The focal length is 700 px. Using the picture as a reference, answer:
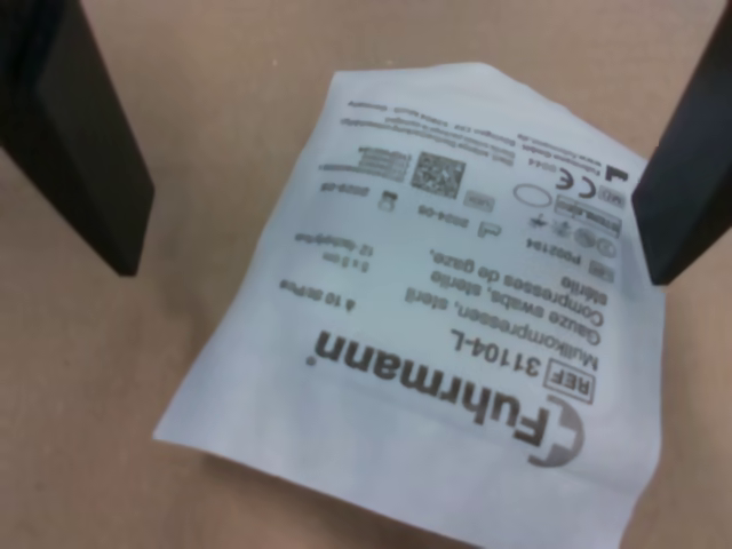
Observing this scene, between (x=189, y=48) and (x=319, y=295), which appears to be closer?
(x=319, y=295)

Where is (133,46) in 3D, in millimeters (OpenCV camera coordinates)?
(-55, -53, 165)

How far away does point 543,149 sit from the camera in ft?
0.427

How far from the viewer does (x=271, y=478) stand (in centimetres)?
12.2

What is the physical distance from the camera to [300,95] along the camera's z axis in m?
0.166

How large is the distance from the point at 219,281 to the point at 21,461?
0.046m

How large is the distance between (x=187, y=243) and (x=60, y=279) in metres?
0.024

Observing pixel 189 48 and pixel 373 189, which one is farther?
pixel 189 48

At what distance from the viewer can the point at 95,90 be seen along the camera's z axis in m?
0.097

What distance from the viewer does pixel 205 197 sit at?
14.8 cm

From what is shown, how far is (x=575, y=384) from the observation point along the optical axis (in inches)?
4.31

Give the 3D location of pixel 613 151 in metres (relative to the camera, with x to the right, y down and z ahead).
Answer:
(0.046, -0.023, 0.134)

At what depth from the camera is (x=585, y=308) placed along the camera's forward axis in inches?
4.55

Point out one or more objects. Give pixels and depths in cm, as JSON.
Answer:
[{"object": "flat white packet", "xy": [446, 333], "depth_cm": 11.0}]

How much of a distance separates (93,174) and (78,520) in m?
0.056

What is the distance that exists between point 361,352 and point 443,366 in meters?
0.013

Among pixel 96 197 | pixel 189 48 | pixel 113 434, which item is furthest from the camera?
pixel 189 48

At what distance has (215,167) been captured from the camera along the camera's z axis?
0.499ft
